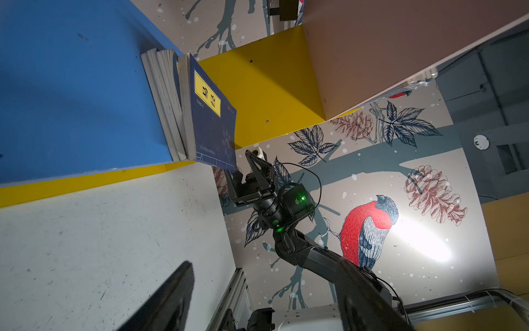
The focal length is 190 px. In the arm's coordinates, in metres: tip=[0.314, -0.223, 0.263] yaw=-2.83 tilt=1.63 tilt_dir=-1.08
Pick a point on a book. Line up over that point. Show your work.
Book: at (197, 114)
Going straight down, the gripper lands at: (67, 328)
Gap right in the image ≈ -0.088 m (measured parallel to the ground, though from here the point appears right of the landing spot)
Gap up in the image ≈ 0.182 m
Image right, in the arm's axes = (cos(yaw), sin(yaw)) = (cos(-2.83), sin(-2.83)) = (-0.952, -0.307)
Image up, in the arm's axes = (-sin(yaw), cos(yaw)) = (0.307, -0.952)
Move = gap right × image right + gap up × image up = -0.088 × (-0.952, -0.307) + 0.182 × (0.307, -0.952) = (0.140, -0.146) m
Target = tip + move = (0.314, -0.223) + (0.140, -0.146) = (0.454, -0.369) m
Distance to move = √(0.140² + (-0.146)²) = 0.202 m
Lined up before moving (within 0.02 m)? 0.202 ≥ 0.02, so no
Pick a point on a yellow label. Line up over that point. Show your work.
Yellow label: at (202, 90)
Going straight down, the gripper lands at: (67, 328)
Gap right in the image ≈ -0.117 m (measured parallel to the ground, though from here the point appears right of the landing spot)
Gap up in the image ≈ 0.212 m
Image right, in the arm's axes = (cos(yaw), sin(yaw)) = (cos(-2.83), sin(-2.83)) = (-0.952, -0.307)
Image up, in the arm's axes = (-sin(yaw), cos(yaw)) = (0.307, -0.952)
Move = gap right × image right + gap up × image up = -0.117 × (-0.952, -0.307) + 0.212 × (0.307, -0.952) = (0.176, -0.166) m
Target = tip + move = (0.314, -0.223) + (0.176, -0.166) = (0.490, -0.389) m
Distance to move = √(0.176² + (-0.166)²) = 0.242 m
Lined up before moving (within 0.02 m)? 0.242 ≥ 0.02, so no
